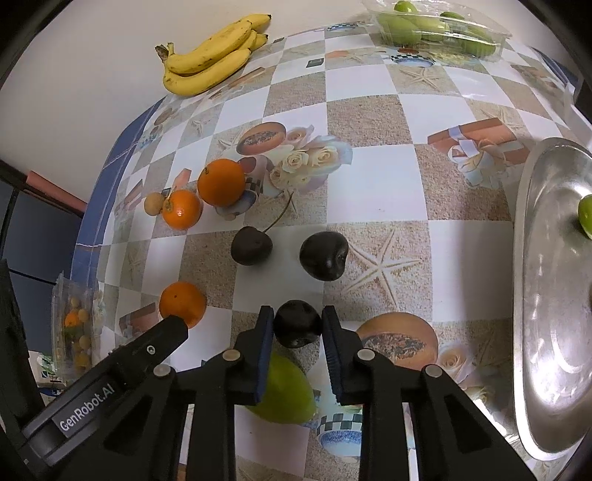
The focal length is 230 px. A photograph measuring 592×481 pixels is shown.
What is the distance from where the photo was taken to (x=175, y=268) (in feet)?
0.632

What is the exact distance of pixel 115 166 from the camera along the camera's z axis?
37.5 centimetres

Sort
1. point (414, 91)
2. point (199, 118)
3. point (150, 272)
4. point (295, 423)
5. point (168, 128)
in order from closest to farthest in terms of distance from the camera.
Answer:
1. point (295, 423)
2. point (414, 91)
3. point (150, 272)
4. point (199, 118)
5. point (168, 128)

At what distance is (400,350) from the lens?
4.35 inches

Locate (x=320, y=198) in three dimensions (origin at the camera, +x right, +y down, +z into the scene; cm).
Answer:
(1.8, -3.9, 15.4)

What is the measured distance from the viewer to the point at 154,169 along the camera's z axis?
26.4 cm

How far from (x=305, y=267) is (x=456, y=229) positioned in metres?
0.098

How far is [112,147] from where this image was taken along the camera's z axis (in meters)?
0.458

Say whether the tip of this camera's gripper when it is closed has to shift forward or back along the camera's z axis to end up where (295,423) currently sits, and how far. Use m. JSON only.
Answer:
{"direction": "back", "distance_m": 0.029}

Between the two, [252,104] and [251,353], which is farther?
[252,104]

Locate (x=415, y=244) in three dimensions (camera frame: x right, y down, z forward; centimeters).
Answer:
(7.2, -0.6, 12.3)

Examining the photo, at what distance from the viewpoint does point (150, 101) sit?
0.391m

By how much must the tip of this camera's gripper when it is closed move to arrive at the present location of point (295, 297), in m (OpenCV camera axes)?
(-0.001, -0.009, 0.014)

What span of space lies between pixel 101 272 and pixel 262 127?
32.7 cm

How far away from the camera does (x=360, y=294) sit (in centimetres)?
12.8

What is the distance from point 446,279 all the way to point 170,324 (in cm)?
16.6

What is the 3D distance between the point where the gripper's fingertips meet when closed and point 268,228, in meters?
0.065

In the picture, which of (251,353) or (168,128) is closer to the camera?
(251,353)

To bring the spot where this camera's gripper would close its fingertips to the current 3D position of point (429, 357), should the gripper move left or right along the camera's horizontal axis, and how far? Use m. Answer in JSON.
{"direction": "right", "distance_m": 0.075}

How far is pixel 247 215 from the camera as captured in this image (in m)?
0.175

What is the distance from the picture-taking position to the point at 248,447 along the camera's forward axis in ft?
0.402

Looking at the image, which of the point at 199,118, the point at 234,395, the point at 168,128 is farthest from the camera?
the point at 168,128

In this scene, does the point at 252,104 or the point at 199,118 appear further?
the point at 199,118

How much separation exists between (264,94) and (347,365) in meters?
0.268

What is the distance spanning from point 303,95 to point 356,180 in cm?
12.1

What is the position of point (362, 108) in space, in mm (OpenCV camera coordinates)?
(58, -125, 159)

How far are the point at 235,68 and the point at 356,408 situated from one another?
16.92 inches
